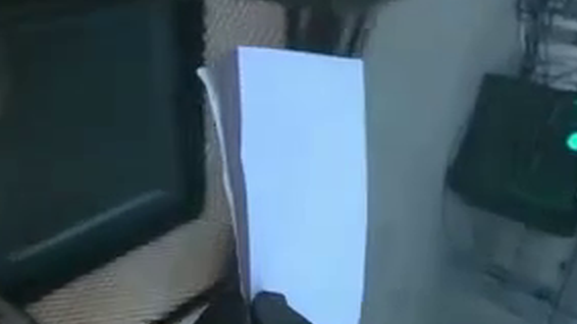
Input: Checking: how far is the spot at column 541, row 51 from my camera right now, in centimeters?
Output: roughly 285.4 cm
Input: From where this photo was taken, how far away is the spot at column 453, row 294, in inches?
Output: roughly 122.2 in
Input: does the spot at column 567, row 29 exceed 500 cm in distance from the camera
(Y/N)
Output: N
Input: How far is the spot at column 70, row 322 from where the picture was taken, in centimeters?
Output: roughly 20.2 cm
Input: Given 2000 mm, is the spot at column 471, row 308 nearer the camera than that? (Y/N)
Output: N
